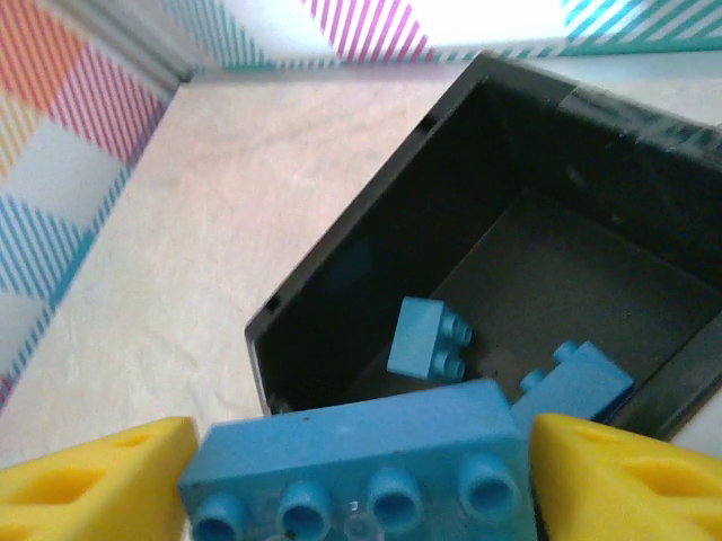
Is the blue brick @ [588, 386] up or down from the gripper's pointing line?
down
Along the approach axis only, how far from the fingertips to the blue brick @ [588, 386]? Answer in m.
0.044 metres
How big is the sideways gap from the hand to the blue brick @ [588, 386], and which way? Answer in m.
right: 0.073 metres
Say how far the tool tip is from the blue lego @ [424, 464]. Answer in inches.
0.9 inches
